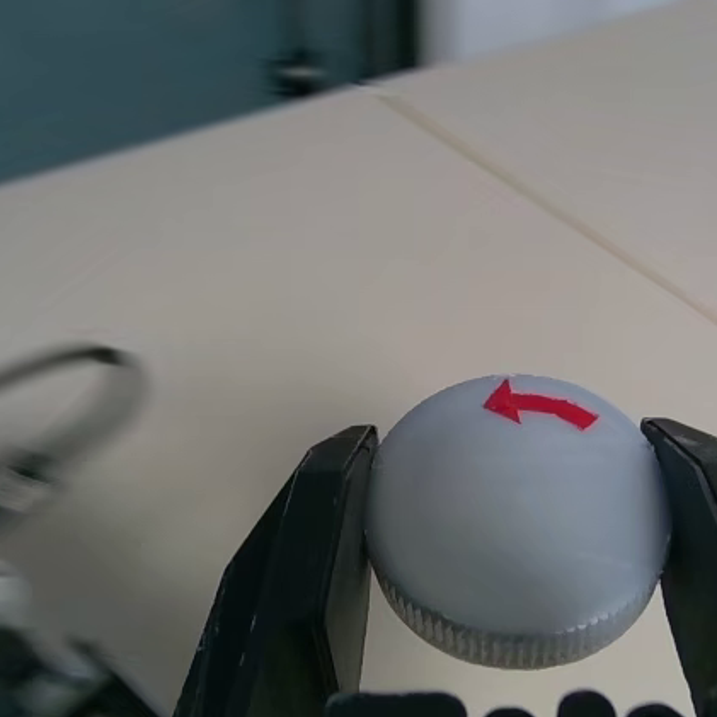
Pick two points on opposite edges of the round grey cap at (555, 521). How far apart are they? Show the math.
Actual size ≈ 4.8 cm
Opposite edges: (368, 521), (668, 521)
Size in the image = 668 - 368 = 300 px
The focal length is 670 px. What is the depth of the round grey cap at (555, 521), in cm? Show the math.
Depth = focal length · actual size / size in the image = 670 · 4.8 / 300 = 10.7 cm
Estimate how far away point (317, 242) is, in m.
0.547
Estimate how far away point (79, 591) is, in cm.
33.3
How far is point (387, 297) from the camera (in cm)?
50.0
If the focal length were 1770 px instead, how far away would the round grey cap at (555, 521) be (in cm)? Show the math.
Depth = focal length · actual size / size in the image = 1770 · 4.8 / 300 = 28.3 cm
